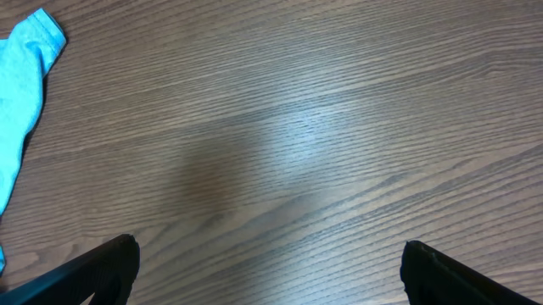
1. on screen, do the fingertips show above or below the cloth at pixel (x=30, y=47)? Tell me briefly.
In the photo, the fingertips are below the cloth at pixel (x=30, y=47).
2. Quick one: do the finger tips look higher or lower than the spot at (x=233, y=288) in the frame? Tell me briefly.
The finger tips are higher in the frame.
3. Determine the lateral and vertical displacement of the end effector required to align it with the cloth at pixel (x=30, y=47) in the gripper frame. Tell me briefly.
The gripper should go 8.8 inches left and 1.9 inches up.
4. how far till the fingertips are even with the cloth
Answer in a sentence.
The forward distance from the fingertips along the approach axis to the cloth is 7.8 inches.
